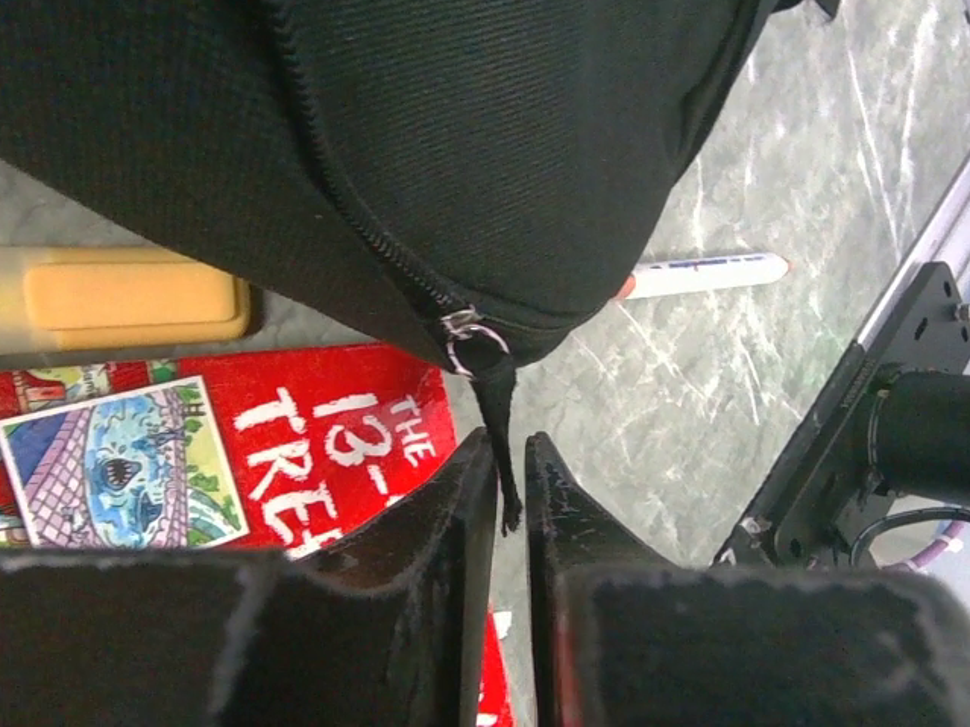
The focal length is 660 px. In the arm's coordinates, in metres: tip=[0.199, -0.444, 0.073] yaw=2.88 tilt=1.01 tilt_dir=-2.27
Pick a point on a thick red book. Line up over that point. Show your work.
Thick red book: at (251, 450)
Where the gripper would land: (431, 426)
Error right in the picture ≈ -0.048 m
Error up in the picture ≈ -0.002 m
Picture right, in the arm's axes = (cos(yaw), sin(yaw)) = (cos(2.88), sin(2.88)) = (-0.966, 0.259)
Picture up, in the arm's axes = (-sin(yaw), cos(yaw)) = (-0.259, -0.966)
Move = error right × picture right + error up × picture up = -0.048 × (-0.966, 0.259) + (-0.002) × (-0.259, -0.966) = (0.047, -0.011) m
Target = tip + move = (0.199, -0.444) + (0.047, -0.011) = (0.246, -0.455) m
Distance to move = √(0.047² + (-0.011)²) = 0.048 m
Already lined up (within 0.02 m)? 0.048 ≥ 0.02, so no
